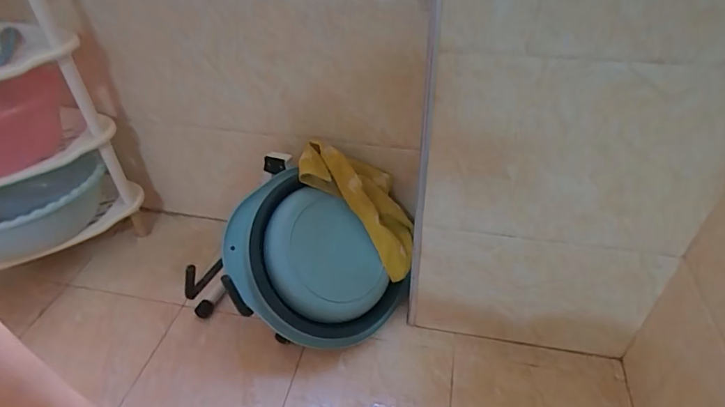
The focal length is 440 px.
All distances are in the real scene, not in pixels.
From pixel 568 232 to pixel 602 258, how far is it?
7.9cm

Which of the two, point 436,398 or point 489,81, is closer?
point 489,81

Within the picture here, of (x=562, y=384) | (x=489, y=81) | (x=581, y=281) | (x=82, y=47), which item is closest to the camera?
(x=489, y=81)

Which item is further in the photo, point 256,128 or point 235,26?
point 256,128

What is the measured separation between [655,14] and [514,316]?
552 millimetres

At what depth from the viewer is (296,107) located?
0.92m

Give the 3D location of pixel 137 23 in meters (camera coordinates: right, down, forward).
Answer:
(-0.444, -0.356, 0.876)

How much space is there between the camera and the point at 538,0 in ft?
1.60

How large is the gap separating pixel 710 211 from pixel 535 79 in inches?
12.50

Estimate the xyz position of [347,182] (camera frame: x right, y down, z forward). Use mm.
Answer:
(-29, -42, 867)

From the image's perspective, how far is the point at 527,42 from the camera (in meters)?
0.53

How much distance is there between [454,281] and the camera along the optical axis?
32.34 inches

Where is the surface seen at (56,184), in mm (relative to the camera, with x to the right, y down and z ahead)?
(-752, -47, 1091)

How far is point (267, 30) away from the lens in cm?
81.8

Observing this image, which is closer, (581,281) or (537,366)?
(581,281)

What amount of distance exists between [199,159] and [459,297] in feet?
2.17

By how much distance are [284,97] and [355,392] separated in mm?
592

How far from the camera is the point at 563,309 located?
80.6cm

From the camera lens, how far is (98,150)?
95.8 centimetres

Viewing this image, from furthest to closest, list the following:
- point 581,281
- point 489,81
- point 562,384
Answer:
point 562,384
point 581,281
point 489,81

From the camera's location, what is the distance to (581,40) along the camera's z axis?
1.727 feet

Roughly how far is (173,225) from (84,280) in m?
0.23

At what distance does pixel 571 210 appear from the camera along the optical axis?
2.200 feet
